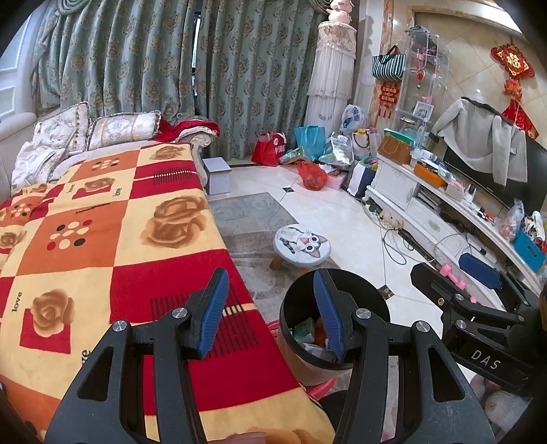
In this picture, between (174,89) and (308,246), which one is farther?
(174,89)

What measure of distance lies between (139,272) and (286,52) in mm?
2371

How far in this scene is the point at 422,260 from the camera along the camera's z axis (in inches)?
46.49

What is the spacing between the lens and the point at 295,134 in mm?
2192

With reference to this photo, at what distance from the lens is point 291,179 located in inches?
76.12

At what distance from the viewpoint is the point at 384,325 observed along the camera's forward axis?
68 millimetres

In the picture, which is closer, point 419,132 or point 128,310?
point 128,310

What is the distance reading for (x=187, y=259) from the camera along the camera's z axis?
1.175ft

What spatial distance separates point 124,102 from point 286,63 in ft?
5.401

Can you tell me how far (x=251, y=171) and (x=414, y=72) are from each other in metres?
1.780

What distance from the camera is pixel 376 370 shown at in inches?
1.89

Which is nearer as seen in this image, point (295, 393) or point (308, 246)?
point (295, 393)

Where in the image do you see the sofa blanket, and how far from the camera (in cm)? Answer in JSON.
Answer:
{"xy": [103, 239], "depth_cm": 35.4}

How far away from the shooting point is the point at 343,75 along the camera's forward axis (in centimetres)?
173.8

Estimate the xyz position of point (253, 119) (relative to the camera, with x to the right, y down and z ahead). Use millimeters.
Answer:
(-179, -1115, 2052)

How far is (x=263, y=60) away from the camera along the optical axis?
1683 millimetres

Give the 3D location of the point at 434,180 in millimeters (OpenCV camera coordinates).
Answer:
(1088, -284, 1067)

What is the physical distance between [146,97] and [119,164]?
1075 millimetres

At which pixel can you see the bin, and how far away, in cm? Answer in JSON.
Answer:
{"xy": [297, 303], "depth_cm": 41.0}
